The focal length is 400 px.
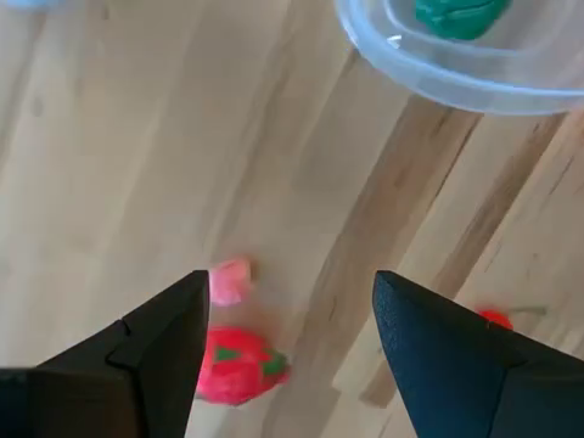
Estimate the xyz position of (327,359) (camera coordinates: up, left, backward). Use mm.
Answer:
(-94, -24, -266)

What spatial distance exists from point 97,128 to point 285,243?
0.442 ft

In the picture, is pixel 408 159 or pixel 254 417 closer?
pixel 408 159

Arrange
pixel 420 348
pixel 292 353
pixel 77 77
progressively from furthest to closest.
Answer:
pixel 292 353, pixel 77 77, pixel 420 348

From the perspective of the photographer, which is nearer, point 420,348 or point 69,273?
point 420,348

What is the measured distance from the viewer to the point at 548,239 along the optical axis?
245 mm

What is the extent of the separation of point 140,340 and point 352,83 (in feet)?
0.65

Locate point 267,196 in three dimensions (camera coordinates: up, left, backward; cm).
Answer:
(1.4, 1.6, -24.0)

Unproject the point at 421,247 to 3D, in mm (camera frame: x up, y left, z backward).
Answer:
(-18, -79, -248)

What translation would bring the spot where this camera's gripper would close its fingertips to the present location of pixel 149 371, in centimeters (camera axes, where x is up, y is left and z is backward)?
(-0.4, 2.5, 4.9)

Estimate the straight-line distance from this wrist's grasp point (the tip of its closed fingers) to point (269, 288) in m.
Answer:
0.15

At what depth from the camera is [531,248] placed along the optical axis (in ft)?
0.81

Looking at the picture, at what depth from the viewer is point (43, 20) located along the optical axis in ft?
0.71

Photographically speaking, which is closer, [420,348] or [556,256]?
[420,348]

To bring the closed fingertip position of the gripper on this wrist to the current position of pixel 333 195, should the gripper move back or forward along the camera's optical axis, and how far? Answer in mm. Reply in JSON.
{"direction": "forward", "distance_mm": 130}

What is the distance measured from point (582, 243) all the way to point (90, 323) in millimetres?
318

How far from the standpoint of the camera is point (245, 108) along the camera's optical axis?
0.749ft

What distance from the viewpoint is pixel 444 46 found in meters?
0.22

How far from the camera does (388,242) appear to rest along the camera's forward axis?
24.6 centimetres

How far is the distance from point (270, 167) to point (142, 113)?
0.271 feet

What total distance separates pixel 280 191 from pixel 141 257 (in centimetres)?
10.0

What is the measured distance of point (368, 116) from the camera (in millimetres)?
231

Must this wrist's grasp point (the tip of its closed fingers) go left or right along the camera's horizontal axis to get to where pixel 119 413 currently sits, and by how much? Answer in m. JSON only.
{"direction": "left", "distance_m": 0.025}

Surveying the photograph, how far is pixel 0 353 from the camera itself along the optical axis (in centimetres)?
26.8

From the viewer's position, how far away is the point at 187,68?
0.22 m

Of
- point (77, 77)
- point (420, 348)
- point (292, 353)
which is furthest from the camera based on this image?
point (292, 353)

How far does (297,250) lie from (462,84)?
133mm
